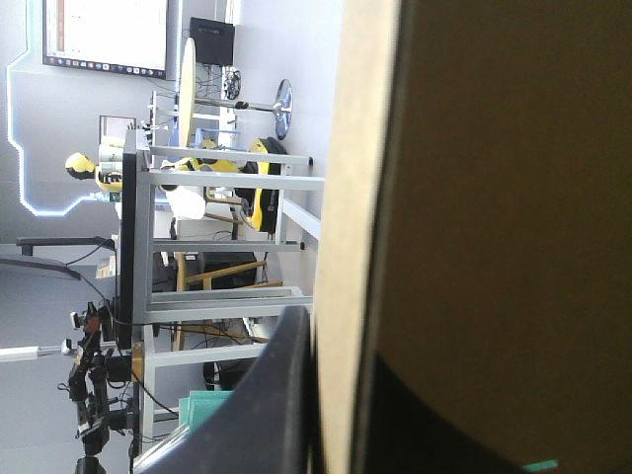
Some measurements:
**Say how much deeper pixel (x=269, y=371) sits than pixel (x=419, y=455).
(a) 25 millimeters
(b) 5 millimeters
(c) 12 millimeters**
(a) 25 millimeters

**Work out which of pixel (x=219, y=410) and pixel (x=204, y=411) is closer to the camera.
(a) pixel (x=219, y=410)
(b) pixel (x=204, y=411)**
(a) pixel (x=219, y=410)

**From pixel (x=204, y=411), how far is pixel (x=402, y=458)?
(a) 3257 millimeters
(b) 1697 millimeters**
(b) 1697 millimeters

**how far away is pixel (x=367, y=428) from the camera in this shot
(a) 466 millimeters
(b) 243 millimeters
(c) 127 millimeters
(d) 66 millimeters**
(d) 66 millimeters

